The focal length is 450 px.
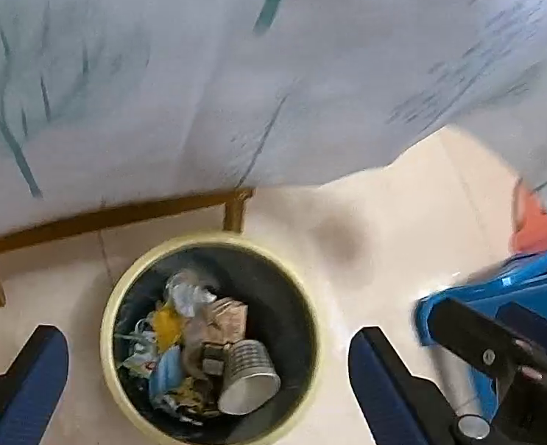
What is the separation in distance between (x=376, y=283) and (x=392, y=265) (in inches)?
2.06

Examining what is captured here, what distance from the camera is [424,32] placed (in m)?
0.166

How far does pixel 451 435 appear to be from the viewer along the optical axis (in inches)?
3.05

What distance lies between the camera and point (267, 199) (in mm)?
798

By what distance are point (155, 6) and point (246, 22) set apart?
31 mm

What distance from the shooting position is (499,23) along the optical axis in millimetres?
176

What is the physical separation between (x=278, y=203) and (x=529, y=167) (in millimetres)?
491

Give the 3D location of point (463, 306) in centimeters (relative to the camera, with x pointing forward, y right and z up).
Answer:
(16.6, 7.6, -3.3)

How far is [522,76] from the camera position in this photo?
285 mm

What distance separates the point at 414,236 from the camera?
0.877 m

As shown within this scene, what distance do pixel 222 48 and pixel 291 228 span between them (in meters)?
0.661

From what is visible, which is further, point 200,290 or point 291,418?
point 200,290

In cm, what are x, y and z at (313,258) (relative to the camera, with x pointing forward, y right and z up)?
(78.7, 7.1, -6.3)

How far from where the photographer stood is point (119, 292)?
42.9 centimetres

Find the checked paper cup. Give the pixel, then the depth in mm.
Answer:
(247,376), 522 mm

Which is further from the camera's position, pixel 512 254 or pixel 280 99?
pixel 512 254

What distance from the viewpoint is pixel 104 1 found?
9.9 centimetres
